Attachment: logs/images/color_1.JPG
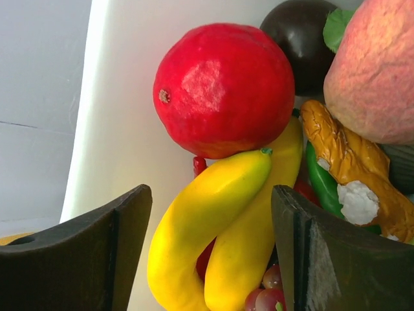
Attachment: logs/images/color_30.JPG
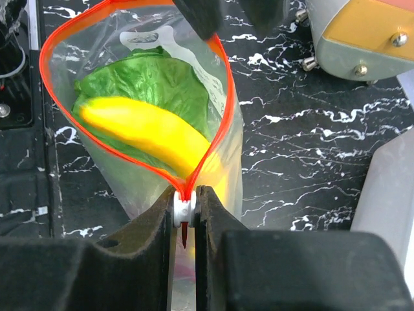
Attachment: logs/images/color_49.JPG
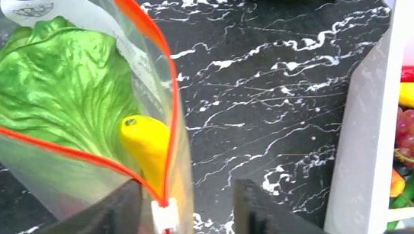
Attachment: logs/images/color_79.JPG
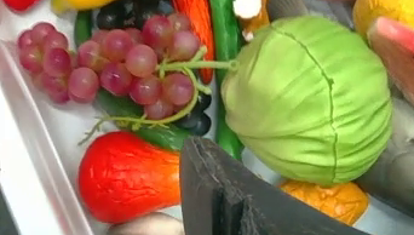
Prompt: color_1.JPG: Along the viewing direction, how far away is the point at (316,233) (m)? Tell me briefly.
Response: Looks like 0.080 metres.

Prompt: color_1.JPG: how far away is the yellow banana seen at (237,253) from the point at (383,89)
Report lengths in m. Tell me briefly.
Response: I get 0.115 metres.

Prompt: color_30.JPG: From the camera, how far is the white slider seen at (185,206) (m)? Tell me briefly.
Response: Close to 0.123 metres.

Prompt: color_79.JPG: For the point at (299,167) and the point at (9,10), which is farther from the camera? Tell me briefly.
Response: The point at (9,10), I'd say.

